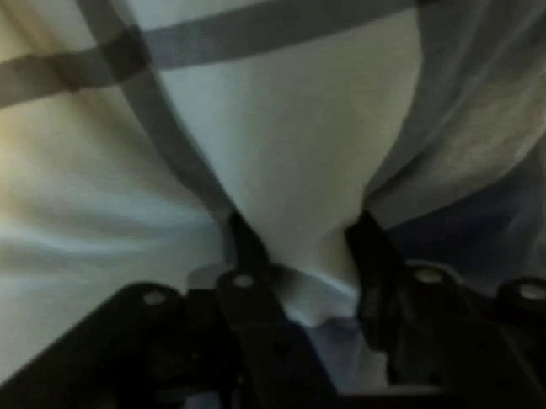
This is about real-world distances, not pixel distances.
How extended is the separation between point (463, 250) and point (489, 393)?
0.308ft

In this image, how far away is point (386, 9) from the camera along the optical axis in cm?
13.2

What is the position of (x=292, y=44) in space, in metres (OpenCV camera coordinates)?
(0.004, -0.033, 0.129)

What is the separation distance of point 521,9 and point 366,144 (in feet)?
0.161

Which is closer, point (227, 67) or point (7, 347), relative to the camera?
point (227, 67)

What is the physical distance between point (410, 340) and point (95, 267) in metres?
0.083

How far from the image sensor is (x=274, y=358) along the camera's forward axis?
96 mm

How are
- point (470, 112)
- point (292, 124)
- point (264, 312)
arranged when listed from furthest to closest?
point (470, 112) > point (292, 124) > point (264, 312)

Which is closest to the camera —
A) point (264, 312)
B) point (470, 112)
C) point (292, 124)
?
point (264, 312)

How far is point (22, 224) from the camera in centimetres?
15.1

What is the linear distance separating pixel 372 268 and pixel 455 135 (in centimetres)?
4.6

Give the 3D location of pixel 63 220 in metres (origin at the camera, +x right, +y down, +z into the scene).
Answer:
(-0.053, 0.004, 0.151)

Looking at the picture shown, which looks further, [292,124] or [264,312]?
[292,124]

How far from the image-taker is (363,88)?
0.139 metres

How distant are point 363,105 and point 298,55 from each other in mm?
20

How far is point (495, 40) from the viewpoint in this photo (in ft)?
0.505

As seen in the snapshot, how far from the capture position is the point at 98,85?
137 mm

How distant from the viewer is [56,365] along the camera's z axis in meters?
0.096

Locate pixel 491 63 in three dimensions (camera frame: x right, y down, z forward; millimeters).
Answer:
(53, -35, 158)

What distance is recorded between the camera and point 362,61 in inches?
5.35

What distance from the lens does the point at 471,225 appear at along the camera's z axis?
0.594 feet

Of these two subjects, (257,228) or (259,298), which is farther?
(257,228)

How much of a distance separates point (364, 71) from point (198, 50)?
37mm
